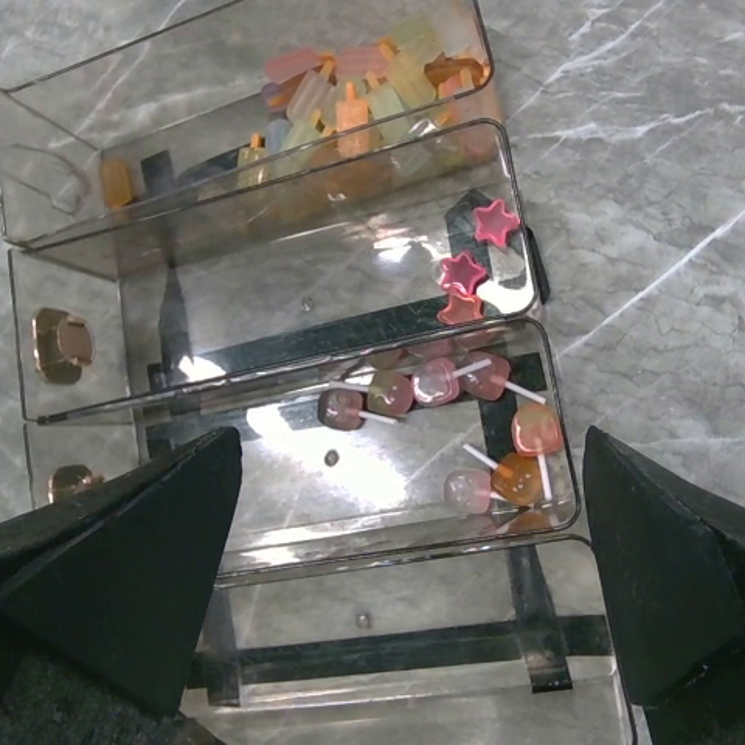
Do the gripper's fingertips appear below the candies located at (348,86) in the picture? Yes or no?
yes
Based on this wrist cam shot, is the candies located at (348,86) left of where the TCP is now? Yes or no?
yes
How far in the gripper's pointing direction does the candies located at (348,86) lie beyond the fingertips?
8.4 inches
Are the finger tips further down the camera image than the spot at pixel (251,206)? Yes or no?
yes
